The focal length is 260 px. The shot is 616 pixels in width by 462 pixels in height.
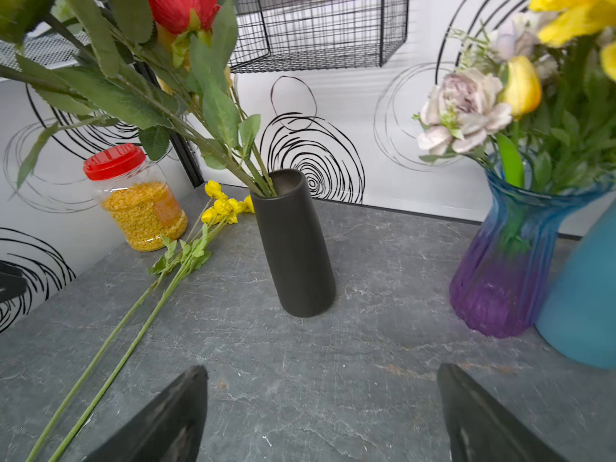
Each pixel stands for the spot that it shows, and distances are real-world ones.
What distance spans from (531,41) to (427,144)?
0.408 ft

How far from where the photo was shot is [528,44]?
21.6 centimetres

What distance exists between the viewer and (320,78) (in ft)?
1.78

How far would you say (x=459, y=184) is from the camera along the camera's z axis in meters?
0.52

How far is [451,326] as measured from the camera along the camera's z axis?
36.9cm

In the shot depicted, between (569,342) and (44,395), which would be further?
(44,395)

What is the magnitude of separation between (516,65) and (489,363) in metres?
0.32

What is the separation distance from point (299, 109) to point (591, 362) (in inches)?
24.86

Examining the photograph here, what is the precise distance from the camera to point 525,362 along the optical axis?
1.030ft

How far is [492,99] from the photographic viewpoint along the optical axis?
19.1 cm

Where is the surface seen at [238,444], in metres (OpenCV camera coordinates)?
(-0.083, 0.239, 0.317)

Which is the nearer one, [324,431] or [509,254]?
[509,254]

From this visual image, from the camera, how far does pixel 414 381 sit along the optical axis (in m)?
0.33

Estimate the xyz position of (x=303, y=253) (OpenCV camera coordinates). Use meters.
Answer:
(-0.004, 0.028, 0.348)

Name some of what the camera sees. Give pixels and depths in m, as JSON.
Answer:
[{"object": "black vase", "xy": [293, 248], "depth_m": 0.339}]

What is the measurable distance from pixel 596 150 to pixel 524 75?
0.248 ft

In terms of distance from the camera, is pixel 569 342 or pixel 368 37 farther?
pixel 368 37

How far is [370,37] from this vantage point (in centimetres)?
44.4
